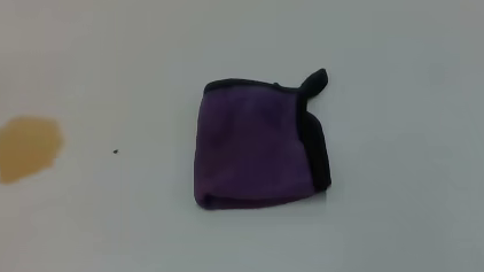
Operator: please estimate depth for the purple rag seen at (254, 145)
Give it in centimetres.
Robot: Roughly 58 centimetres
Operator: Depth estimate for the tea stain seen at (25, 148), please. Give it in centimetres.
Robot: Roughly 59 centimetres
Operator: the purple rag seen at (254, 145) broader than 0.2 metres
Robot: No
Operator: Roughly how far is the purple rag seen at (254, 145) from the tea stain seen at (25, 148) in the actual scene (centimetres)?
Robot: Roughly 19 centimetres
